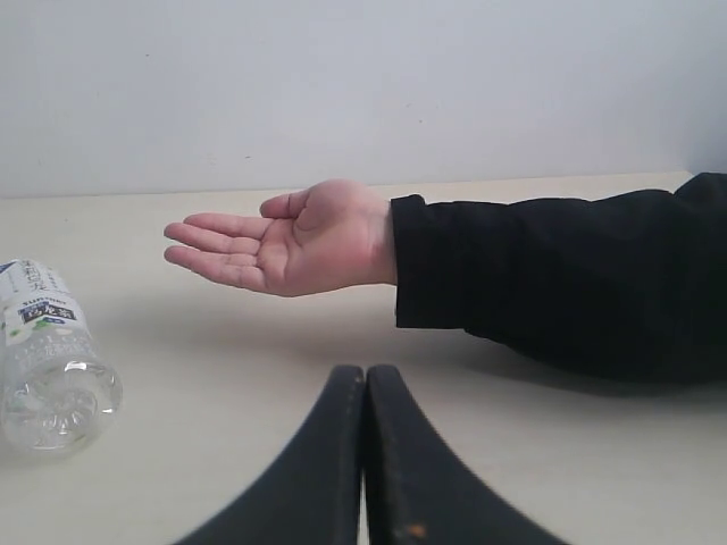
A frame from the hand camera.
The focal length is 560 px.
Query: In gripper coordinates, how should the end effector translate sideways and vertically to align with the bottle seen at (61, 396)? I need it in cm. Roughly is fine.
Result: 18 cm left, 13 cm down
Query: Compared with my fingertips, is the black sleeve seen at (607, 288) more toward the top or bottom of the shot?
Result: top
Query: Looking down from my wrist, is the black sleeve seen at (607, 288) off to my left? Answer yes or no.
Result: no
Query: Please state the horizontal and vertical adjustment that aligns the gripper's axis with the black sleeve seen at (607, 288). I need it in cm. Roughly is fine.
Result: 14 cm right, 6 cm down
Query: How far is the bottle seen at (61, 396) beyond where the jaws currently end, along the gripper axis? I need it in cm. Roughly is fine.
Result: about 19 cm
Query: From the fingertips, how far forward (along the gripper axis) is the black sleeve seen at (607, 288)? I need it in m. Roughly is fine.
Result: about 0.20 m
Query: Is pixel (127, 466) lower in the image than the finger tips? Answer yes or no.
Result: yes
